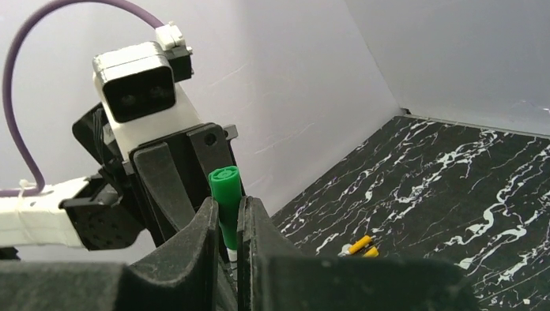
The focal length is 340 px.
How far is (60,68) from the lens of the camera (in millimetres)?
645

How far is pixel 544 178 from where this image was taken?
50.1cm

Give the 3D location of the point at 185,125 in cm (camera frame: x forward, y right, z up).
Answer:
(23.2, -6.2, 2.1)

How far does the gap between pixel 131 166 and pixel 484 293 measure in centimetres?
42.6

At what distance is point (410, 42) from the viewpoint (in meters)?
0.72

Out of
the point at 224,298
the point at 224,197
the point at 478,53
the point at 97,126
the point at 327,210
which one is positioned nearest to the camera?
the point at 224,197

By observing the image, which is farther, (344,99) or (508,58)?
(344,99)

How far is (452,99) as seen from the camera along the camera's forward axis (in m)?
0.72

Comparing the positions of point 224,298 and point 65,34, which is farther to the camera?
point 65,34

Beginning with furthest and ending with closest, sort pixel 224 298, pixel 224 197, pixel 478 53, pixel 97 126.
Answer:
pixel 478 53 → pixel 97 126 → pixel 224 298 → pixel 224 197

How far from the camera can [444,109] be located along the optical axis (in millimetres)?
755

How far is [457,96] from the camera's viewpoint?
2.321ft

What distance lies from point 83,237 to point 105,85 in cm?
19.5

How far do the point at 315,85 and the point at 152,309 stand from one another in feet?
2.66

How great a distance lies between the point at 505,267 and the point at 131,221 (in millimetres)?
434

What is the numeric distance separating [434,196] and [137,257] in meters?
0.64

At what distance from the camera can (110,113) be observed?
211 mm

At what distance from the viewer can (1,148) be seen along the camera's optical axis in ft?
2.10

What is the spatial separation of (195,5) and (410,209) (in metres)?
0.57

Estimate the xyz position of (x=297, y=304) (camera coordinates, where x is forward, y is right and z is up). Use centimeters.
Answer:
(3.2, 0.2, -1.4)

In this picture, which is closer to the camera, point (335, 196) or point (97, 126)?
point (97, 126)

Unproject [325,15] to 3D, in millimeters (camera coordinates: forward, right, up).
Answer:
(798, 113, 320)

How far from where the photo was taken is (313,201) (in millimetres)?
776
